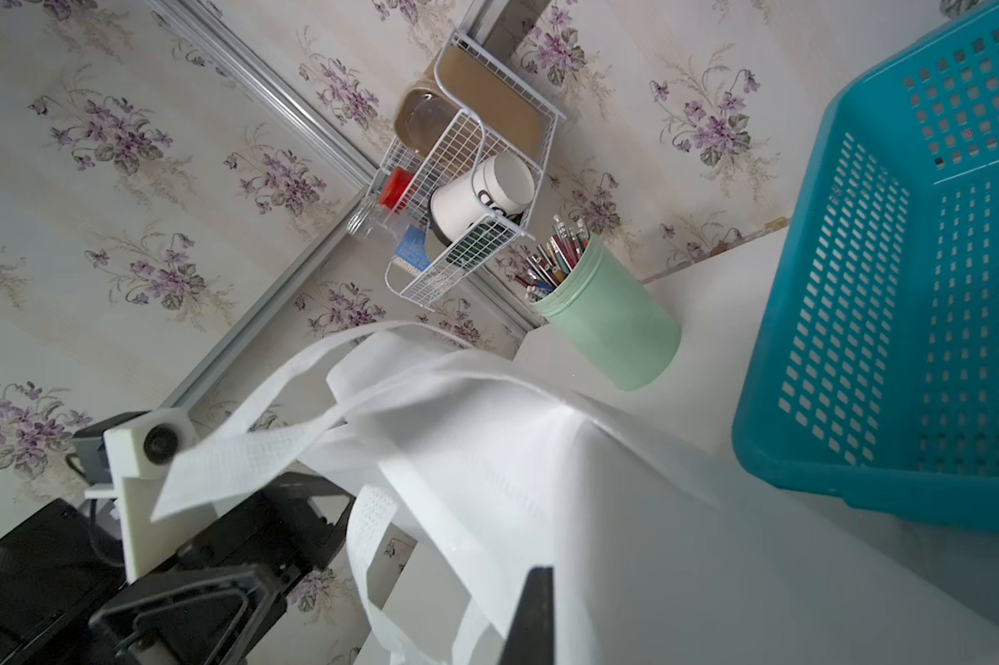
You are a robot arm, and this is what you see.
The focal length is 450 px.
How much do the fingers need to go left or right to get in line with the blue basket at <968, 385>? A rough figure will do. Don't use digits. Answer: right: twenty-five centimetres
camera to the pencil cup at <603, 310> distance pls
A rough figure will do. Don't use digits. Answer: forty-eight centimetres
How far forward, along the gripper's axis, is the blue basket at <968, 385> from the tips of the jaws? A rough figure will do. Don't use digits. Answer: seventeen centimetres
Need to know: does aligning with the pencil cup at <603, 310> require a leftward move of the jaws? Answer yes or no. Answer: no
